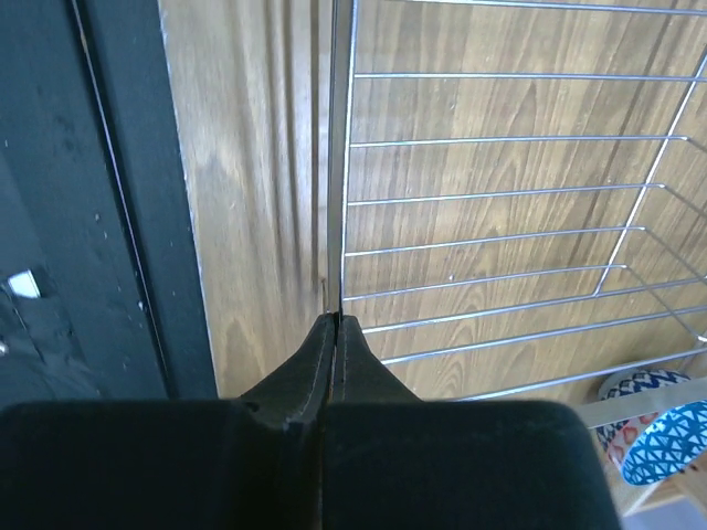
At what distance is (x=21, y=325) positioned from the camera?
0.761 ft

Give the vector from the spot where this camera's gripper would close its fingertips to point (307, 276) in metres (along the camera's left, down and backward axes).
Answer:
(0.024, -0.014, -0.119)

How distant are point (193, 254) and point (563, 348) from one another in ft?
1.070

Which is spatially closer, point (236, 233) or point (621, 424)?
point (236, 233)

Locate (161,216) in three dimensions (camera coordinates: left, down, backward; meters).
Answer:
(0.100, -0.026, -0.221)

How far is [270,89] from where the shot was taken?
0.200 m

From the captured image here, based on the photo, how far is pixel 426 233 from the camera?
273 millimetres

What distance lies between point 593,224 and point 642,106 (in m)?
0.083

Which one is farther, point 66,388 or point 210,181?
point 66,388

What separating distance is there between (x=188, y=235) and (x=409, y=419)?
223mm

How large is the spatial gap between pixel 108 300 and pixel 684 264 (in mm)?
425

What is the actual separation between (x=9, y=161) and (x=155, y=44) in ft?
0.272

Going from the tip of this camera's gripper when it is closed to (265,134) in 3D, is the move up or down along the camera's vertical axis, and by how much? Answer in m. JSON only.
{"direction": "up", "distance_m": 0.085}

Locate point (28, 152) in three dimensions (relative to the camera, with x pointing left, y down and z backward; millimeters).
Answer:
(144, -50, -188)

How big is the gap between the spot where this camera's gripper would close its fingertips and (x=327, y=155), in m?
0.110

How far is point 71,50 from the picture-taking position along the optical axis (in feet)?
0.563

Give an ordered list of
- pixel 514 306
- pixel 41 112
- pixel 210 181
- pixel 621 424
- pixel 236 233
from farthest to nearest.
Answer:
pixel 621 424, pixel 514 306, pixel 236 233, pixel 210 181, pixel 41 112

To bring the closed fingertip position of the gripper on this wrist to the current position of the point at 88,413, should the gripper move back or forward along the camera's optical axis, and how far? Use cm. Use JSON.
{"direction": "back", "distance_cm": 11.5}

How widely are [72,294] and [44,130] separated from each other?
0.089m

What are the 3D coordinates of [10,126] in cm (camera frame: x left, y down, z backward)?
(14.5, -5.9, -18.0)

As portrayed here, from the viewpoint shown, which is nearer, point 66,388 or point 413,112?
point 413,112

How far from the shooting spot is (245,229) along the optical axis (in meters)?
0.238

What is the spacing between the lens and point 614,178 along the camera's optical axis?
28.9 cm

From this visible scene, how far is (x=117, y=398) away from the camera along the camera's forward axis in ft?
0.925

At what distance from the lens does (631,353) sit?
428 mm

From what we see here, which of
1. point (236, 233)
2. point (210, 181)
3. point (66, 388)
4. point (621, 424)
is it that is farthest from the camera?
point (621, 424)

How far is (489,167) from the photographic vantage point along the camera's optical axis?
25.7 cm
